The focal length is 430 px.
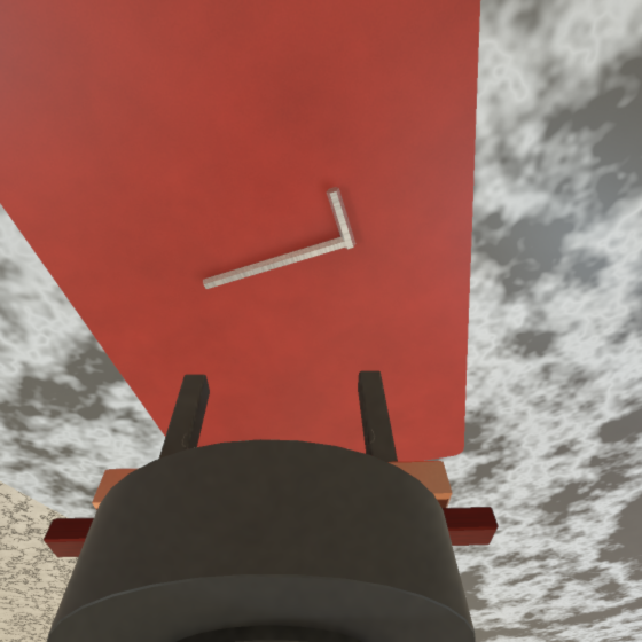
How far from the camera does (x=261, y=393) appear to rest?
304mm

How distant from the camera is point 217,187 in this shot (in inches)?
8.21

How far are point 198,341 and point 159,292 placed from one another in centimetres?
4.0

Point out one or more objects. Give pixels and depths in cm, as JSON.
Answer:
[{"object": "hex key", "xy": [297, 255], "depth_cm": 22.8}]

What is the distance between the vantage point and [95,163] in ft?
0.651

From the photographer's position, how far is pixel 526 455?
37.1 centimetres

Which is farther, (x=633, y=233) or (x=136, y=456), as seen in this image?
(x=136, y=456)

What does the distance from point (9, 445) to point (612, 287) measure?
431 millimetres

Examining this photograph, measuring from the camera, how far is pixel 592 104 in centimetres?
19.3

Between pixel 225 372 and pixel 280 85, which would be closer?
pixel 280 85

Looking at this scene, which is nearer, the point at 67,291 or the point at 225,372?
the point at 67,291

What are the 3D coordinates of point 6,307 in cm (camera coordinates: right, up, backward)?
(-18.0, 0.8, -24.7)

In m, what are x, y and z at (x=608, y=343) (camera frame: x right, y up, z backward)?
(0.192, -0.015, -0.289)

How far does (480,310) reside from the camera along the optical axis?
0.872ft

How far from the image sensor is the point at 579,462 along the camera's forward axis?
1.253 ft

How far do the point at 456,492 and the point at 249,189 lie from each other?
338 millimetres

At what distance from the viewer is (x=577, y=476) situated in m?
0.397

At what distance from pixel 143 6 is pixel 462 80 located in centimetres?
13.0
